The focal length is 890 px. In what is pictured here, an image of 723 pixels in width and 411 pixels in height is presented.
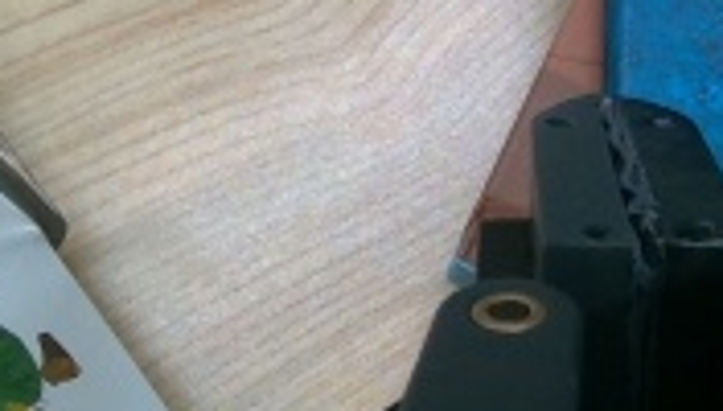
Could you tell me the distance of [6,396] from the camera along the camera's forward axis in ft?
0.333

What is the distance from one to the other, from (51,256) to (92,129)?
0.026 metres

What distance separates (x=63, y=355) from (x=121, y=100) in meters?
0.045

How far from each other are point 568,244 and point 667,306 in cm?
1.0

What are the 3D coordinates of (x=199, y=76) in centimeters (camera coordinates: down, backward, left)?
(-2.0, -14.4, 2.4)

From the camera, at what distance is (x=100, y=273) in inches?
5.35

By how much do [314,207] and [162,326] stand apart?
0.089 feet

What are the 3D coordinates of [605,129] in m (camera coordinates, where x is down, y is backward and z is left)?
(-0.009, -0.097, -0.028)

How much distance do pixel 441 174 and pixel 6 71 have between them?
6.7 cm

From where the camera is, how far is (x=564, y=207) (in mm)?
82

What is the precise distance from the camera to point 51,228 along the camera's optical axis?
12.6 cm

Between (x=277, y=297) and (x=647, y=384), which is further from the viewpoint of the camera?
(x=277, y=297)

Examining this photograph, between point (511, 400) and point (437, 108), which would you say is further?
point (437, 108)

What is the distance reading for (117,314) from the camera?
13.4 cm

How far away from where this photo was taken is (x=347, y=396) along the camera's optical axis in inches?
5.16

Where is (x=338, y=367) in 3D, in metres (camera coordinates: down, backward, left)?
(0.023, -0.132, 0.003)

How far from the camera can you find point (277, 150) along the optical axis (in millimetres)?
141

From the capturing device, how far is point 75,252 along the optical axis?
0.137m

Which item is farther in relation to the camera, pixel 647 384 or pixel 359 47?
pixel 359 47

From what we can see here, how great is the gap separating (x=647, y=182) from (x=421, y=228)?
57 millimetres

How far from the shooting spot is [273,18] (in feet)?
0.481
